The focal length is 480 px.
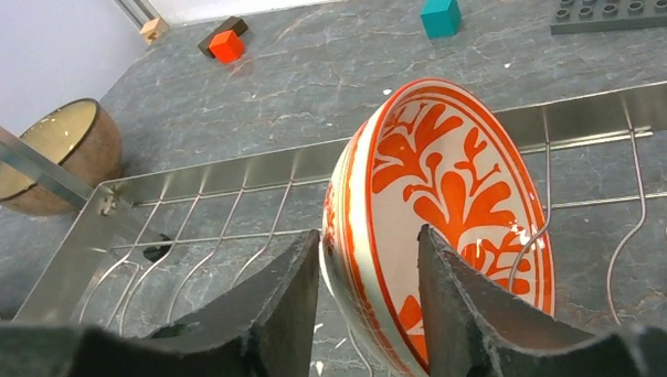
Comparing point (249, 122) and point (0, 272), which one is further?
point (0, 272)

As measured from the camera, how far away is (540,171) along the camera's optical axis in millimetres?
276

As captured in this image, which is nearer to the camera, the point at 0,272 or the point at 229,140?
the point at 229,140

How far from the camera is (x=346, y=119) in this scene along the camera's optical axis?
1.301 ft

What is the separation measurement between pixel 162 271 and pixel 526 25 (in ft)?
1.135

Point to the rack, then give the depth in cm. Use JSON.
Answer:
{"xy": [614, 117], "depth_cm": 20.6}

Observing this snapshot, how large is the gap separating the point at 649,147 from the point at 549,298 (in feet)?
0.446

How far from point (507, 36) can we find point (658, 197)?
0.186m

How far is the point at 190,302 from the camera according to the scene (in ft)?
1.144

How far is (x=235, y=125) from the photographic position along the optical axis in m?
0.473

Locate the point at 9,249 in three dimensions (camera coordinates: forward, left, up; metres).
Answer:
(0.527, 0.338, -0.064)

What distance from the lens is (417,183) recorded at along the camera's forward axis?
179 millimetres

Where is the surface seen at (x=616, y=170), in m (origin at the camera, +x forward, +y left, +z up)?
(0.255, -0.159, 0.010)

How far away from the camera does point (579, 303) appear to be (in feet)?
0.729

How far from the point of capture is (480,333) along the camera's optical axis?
0.224ft

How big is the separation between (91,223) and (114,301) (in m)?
0.080

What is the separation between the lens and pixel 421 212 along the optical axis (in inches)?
7.01
